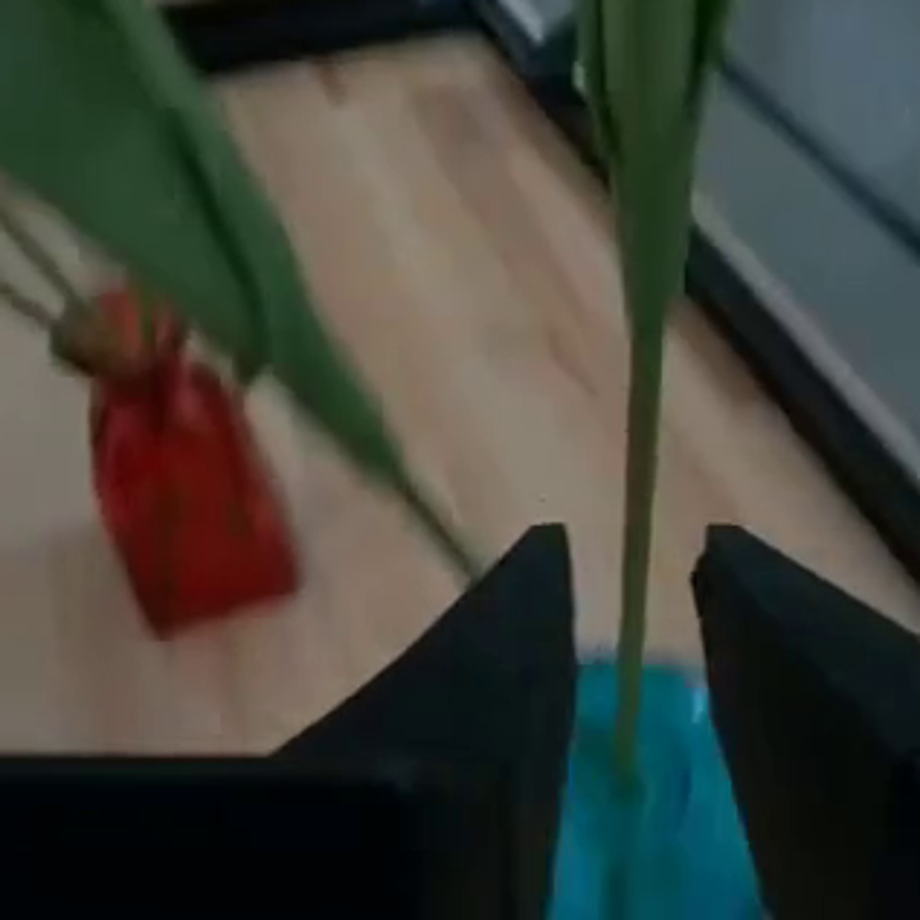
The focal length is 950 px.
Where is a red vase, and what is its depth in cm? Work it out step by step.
Location: (192, 518)
Opposite edges: (94, 479), (245, 427)
Size in the image = sqrt((245 - 94)^2 + (479 - 427)^2) = 160 px
Real size ≈ 4.4 cm
Depth = focal length * real size / size in the image = 950 * 4.4 / 160 = 26.1 cm
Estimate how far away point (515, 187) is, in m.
0.48
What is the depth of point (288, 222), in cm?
45.6
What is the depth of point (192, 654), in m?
0.30
